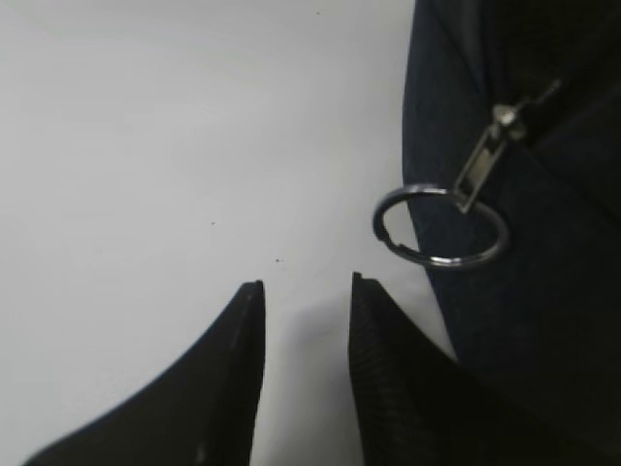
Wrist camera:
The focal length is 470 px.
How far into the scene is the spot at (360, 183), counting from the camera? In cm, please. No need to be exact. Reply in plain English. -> Looking through the camera, the spot at (360, 183) is about 19 centimeters away.
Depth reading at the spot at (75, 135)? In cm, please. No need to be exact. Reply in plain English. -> The estimated depth of the spot at (75, 135) from the camera is 21 centimeters.
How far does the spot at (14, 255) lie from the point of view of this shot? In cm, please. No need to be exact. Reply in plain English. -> Measured from the camera, the spot at (14, 255) is 18 centimeters away.
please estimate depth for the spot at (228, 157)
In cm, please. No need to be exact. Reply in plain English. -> The range from the camera to the spot at (228, 157) is 20 centimeters.
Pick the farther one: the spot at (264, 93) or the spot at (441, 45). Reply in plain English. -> Of the spot at (264, 93) and the spot at (441, 45), the camera is farther from the spot at (264, 93).
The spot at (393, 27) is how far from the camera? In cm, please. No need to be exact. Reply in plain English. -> From the look of it, the spot at (393, 27) is 24 centimeters from the camera.
